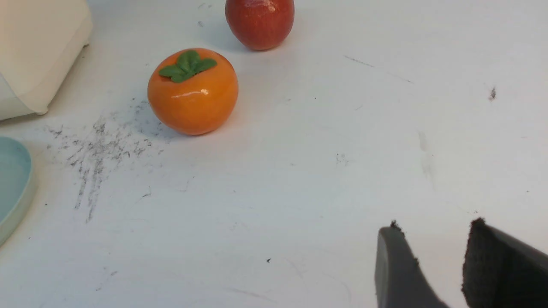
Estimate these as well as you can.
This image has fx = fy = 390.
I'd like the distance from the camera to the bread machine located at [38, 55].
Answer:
40.9 centimetres.
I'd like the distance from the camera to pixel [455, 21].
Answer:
44.8 centimetres.
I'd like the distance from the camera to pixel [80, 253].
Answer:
28.7 centimetres.
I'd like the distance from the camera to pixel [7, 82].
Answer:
37.5 centimetres.
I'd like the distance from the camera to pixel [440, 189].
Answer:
27.8 centimetres.
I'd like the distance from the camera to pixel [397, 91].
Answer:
37.0 centimetres.
